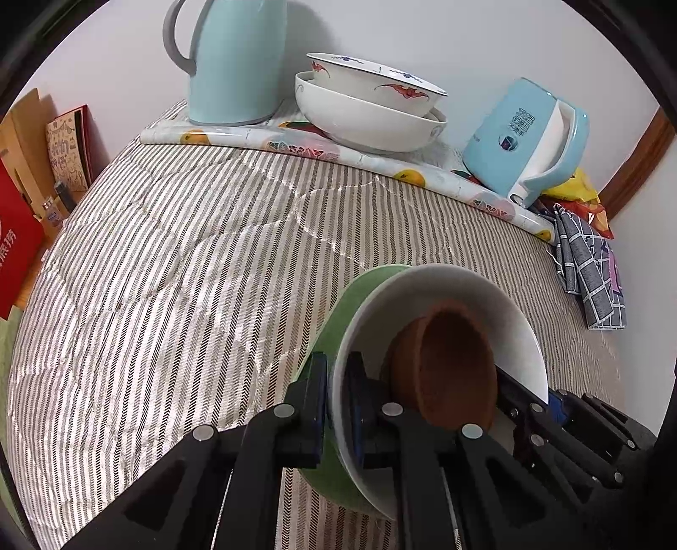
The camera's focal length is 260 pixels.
the surface at (238, 268) behind the surface at (338, 507) (depth) ... 2.4 in
the surface at (431, 321) z distance from camera ... 4.4 in
line length the surface at (384, 254) to the surface at (431, 321) ... 4.4 in
the surface at (384, 254) depth ... 8.4 in
measured depth of the surface at (445, 374) ... 4.9 in
